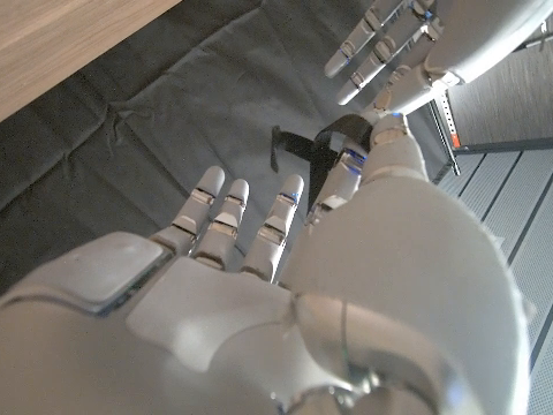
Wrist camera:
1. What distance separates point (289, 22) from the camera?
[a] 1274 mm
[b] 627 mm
b
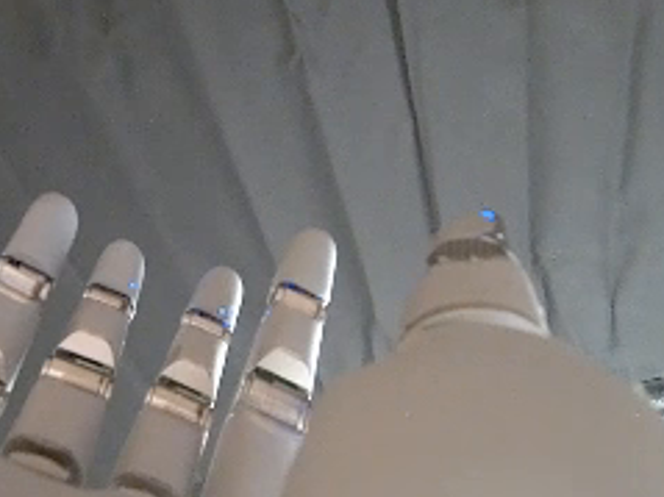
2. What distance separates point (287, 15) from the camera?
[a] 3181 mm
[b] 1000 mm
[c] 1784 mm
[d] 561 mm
d
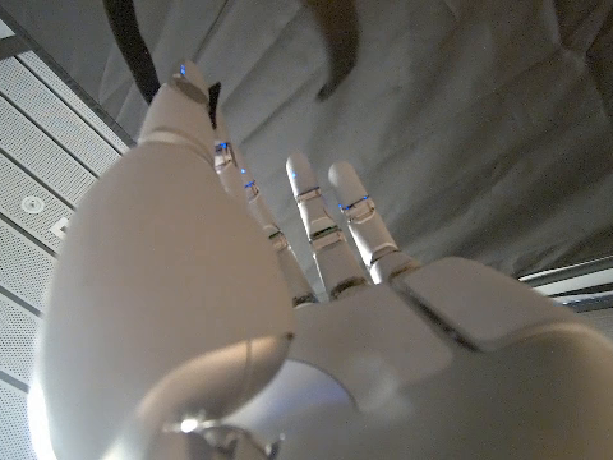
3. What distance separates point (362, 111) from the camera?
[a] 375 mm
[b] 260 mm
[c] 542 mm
c
